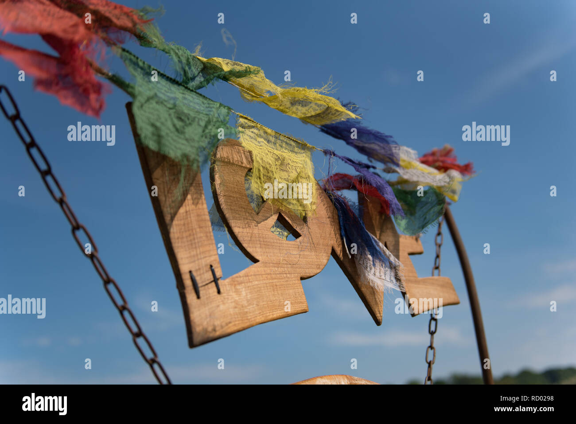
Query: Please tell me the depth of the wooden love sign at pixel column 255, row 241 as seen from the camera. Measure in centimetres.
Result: 83.2cm or so.
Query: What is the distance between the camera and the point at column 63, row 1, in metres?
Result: Around 0.670m.
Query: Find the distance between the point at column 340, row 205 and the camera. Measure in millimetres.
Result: It's roughly 1008mm from the lens.
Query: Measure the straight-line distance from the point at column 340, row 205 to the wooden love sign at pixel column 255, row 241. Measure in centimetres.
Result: Close to 22.9cm.
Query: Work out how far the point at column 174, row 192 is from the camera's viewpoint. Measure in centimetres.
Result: Close to 73.4cm.
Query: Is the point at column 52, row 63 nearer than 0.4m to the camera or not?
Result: no
